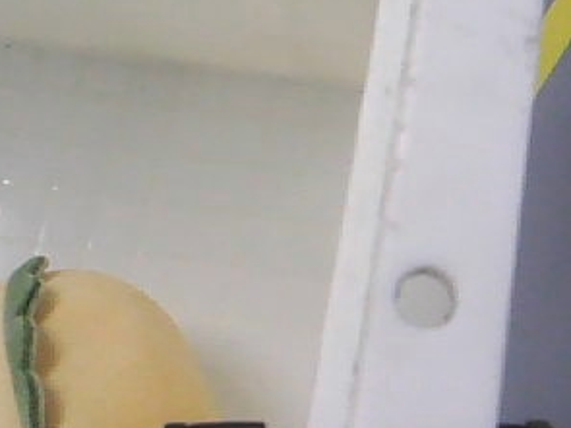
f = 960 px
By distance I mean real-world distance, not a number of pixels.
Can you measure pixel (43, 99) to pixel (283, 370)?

approximately 0.136 m

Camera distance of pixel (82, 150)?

approximately 0.351 m

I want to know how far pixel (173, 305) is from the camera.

approximately 0.326 m

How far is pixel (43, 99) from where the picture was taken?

approximately 0.360 m

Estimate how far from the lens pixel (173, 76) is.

approximately 0.356 m

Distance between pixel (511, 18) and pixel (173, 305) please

approximately 0.231 m

